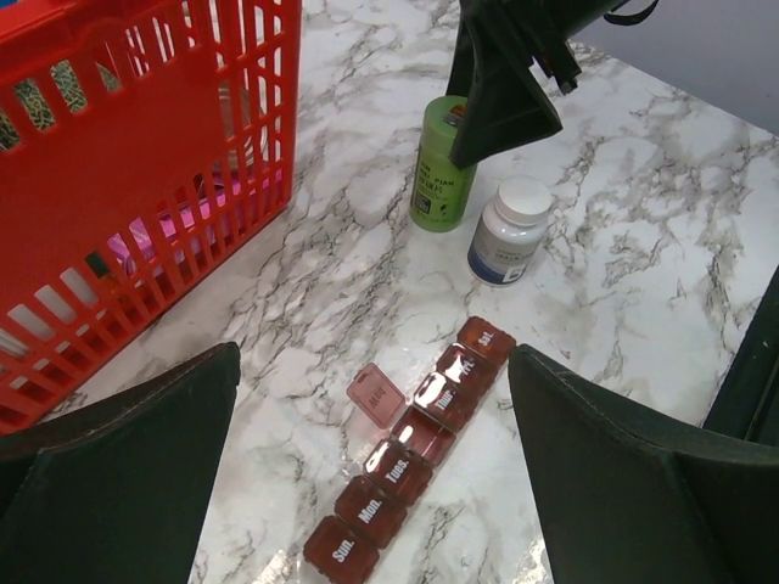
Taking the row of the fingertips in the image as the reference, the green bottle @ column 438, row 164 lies above it.
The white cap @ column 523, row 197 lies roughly 0.234m from the fingertips.
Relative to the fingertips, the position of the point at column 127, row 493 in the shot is lower.
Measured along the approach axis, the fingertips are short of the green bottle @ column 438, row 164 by 0.231m.
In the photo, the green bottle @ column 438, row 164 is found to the right of the gripper.
